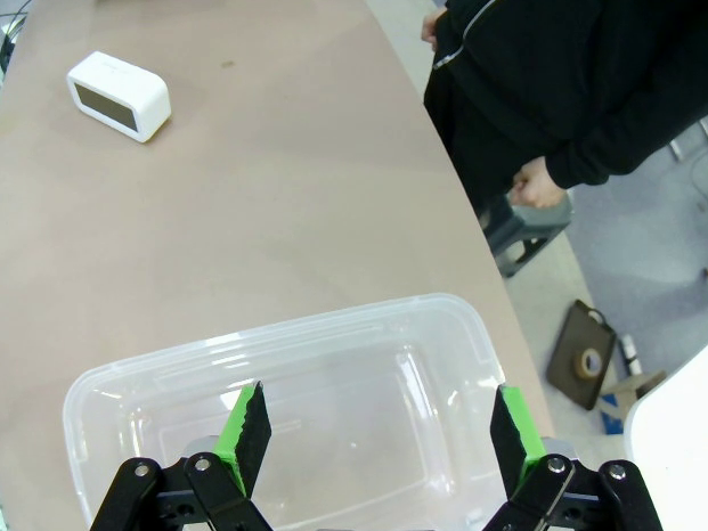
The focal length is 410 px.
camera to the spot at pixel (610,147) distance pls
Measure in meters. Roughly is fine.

0.49 m

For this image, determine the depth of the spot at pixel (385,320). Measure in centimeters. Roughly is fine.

32 cm

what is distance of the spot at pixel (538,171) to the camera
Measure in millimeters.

618 mm

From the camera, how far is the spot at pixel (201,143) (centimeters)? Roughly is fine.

44 cm

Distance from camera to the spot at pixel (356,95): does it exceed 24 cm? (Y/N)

Y

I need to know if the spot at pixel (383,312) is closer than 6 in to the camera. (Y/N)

N

